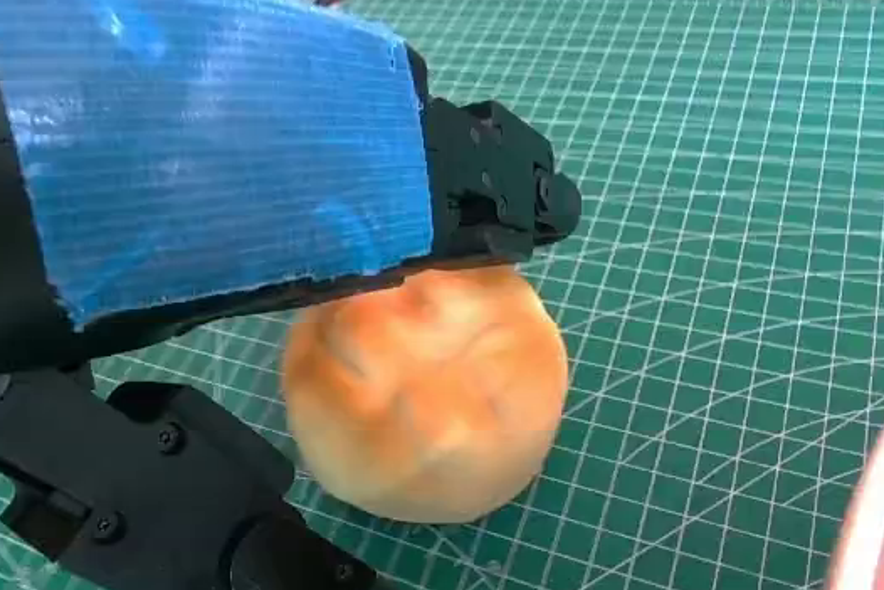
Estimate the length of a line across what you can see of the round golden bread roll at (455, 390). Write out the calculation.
True size ≈ 7.1 cm
Endpoints: (298, 448), (565, 351)
Size in the image = √((565 - 298)² + (448 - 351)²) = 284 px
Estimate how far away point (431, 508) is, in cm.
16.0
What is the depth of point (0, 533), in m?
0.204
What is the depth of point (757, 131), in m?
0.241
